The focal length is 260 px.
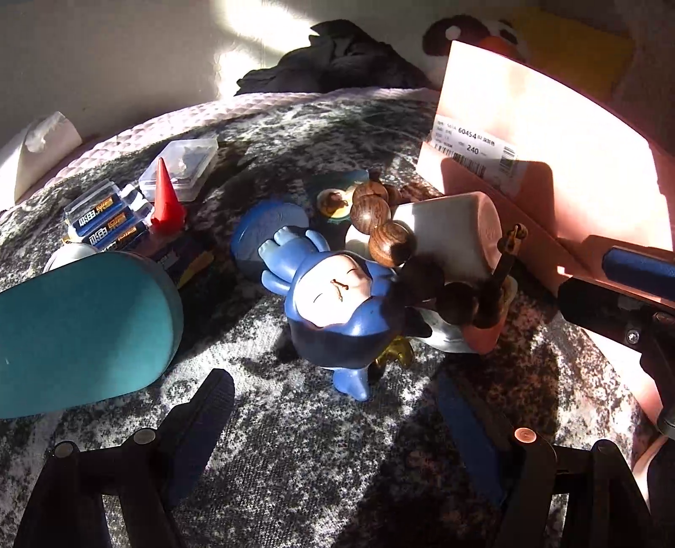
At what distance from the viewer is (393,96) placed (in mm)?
410

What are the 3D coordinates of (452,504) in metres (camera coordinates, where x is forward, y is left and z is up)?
(0.098, -0.050, -0.094)

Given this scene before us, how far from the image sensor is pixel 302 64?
42.8 cm

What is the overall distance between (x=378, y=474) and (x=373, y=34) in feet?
2.337

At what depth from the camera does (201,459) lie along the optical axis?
0.240 feet

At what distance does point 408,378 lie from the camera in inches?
5.46

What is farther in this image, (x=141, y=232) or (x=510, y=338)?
(x=141, y=232)

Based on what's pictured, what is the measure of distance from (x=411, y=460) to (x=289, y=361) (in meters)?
0.073

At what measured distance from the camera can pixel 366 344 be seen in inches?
4.44

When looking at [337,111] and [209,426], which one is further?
[337,111]

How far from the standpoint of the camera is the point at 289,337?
14.9cm

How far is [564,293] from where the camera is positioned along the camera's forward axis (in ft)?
0.302

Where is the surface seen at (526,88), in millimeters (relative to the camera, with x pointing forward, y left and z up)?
(148, -131, 135)

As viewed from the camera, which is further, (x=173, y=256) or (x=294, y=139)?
(x=294, y=139)

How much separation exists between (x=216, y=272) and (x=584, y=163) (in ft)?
0.808

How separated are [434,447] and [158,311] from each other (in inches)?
5.13

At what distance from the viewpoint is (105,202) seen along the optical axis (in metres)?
0.190

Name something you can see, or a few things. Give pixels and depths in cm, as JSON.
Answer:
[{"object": "blue figurine", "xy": [338, 304], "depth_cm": 11.7}]
